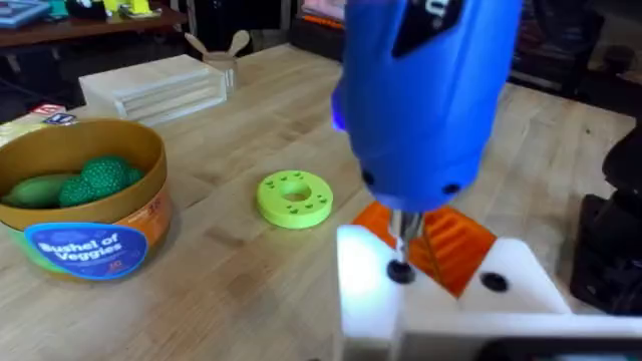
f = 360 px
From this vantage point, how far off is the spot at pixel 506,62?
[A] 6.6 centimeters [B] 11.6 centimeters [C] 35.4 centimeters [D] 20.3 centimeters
B
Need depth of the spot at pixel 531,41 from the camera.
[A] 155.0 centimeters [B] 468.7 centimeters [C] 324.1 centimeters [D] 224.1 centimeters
A
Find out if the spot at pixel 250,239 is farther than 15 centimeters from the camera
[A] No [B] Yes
B
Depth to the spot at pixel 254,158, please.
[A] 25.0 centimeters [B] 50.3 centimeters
B
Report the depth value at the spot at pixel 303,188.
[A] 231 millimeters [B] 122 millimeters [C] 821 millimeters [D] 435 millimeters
D
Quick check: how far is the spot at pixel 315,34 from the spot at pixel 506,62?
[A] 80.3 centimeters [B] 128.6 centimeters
A
